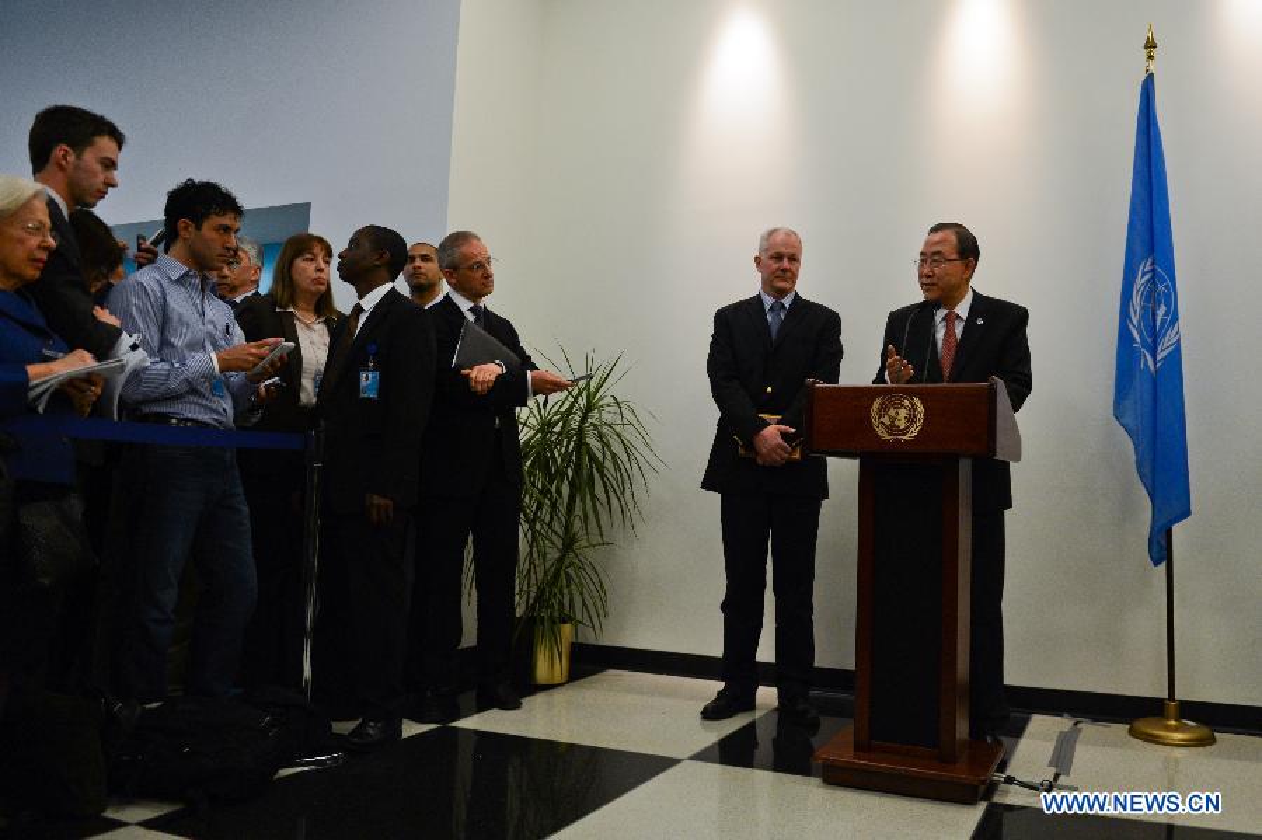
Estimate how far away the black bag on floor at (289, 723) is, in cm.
284.2
